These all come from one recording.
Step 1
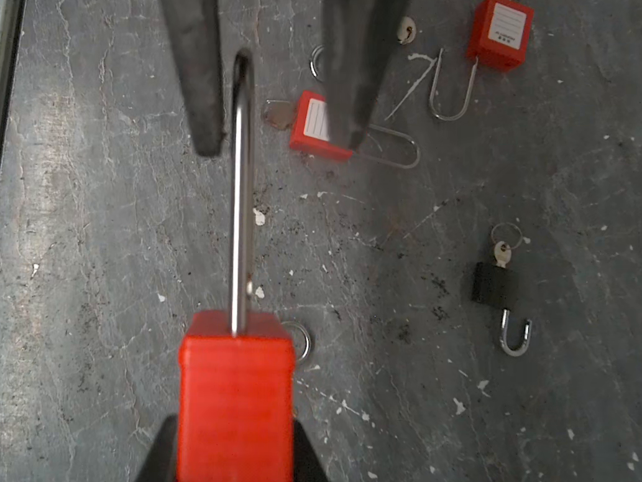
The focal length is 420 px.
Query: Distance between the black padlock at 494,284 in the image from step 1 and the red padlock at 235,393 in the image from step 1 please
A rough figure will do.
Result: It comes to 314 millimetres.
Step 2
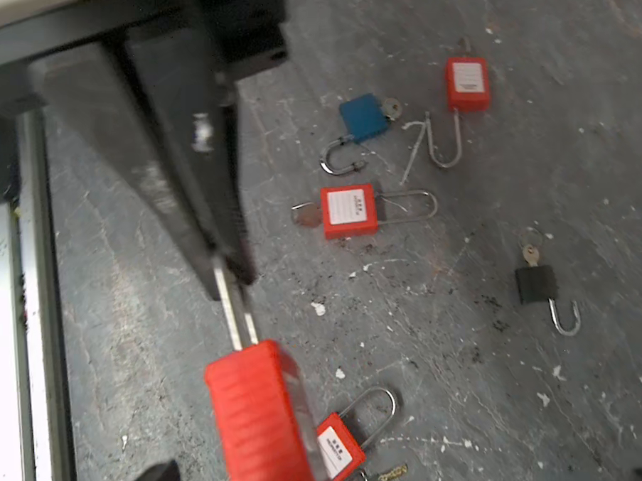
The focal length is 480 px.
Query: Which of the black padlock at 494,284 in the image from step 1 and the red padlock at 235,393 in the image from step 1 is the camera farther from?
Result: My answer is the black padlock.
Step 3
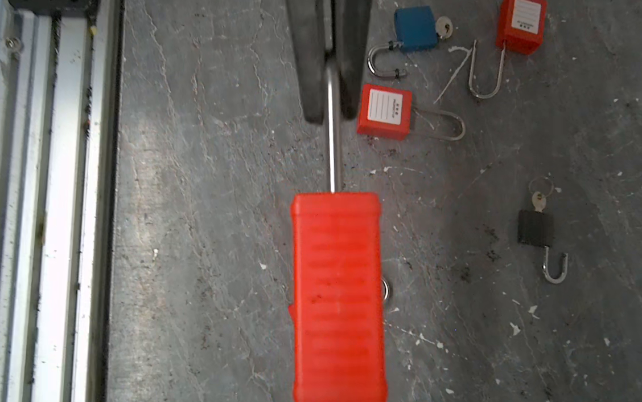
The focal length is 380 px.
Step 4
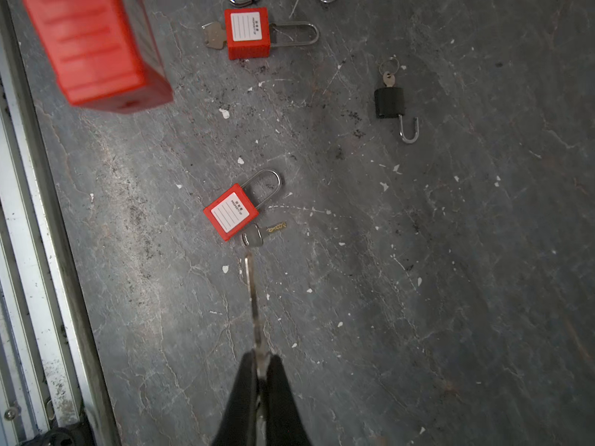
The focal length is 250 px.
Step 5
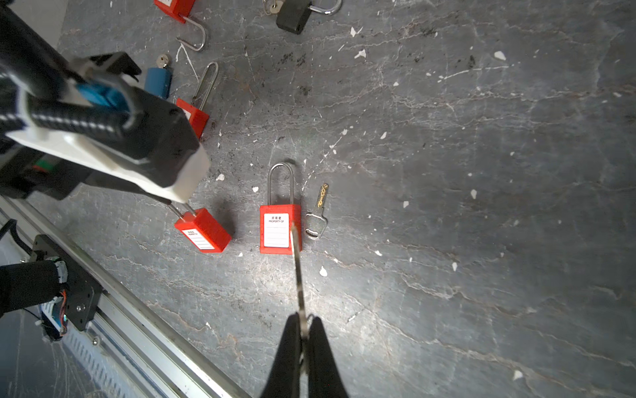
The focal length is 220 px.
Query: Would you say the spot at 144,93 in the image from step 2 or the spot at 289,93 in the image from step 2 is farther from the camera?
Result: The spot at 289,93 in the image from step 2, I'd say.
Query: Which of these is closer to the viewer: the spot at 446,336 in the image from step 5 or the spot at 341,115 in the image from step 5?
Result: The spot at 446,336 in the image from step 5 is nearer.
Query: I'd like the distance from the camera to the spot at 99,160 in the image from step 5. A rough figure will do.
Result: About 108 millimetres.
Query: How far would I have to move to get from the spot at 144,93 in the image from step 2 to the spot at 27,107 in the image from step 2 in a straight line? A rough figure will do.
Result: 37 millimetres or so.
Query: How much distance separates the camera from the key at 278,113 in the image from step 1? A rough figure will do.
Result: Close to 308 millimetres.
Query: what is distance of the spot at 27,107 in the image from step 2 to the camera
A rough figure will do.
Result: Its depth is about 164 millimetres.
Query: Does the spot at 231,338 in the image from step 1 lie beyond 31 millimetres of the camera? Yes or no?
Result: yes
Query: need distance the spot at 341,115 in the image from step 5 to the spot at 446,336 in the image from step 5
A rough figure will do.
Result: About 202 millimetres, straight-line.
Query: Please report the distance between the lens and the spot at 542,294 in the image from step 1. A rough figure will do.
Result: Roughly 380 millimetres.
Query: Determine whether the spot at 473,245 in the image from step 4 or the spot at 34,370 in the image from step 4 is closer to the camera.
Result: the spot at 34,370 in the image from step 4
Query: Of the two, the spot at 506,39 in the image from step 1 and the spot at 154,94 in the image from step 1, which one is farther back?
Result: the spot at 506,39 in the image from step 1
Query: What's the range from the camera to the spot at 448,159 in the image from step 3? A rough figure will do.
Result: It's about 366 millimetres away.
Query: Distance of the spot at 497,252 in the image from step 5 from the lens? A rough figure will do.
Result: 172 millimetres or so.
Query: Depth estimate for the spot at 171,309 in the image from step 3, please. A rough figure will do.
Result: Roughly 317 millimetres.
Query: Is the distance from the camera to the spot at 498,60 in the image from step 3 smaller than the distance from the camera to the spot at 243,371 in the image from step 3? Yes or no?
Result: no
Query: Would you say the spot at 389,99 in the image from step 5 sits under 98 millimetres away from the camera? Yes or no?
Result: no
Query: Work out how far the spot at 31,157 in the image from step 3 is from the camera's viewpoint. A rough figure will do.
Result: Estimated at 329 millimetres.
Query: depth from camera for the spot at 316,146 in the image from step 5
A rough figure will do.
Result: It's roughly 230 millimetres from the lens.
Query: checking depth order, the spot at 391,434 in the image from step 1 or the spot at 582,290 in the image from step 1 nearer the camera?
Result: Going with the spot at 391,434 in the image from step 1.
